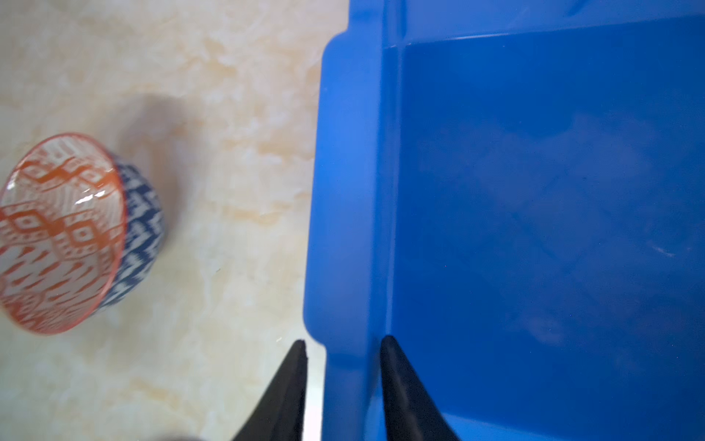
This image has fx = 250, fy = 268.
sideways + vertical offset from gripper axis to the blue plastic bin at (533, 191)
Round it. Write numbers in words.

Right: eleven centimetres and up: three centimetres.

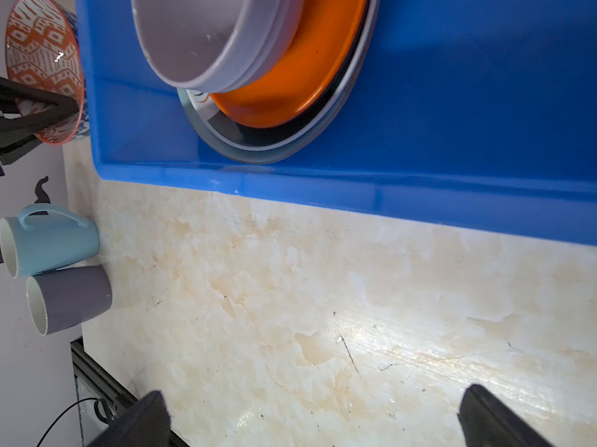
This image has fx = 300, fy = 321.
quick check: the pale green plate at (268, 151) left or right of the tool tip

Left.

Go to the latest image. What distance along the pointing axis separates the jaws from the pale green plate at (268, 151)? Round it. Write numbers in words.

Seventeen centimetres.

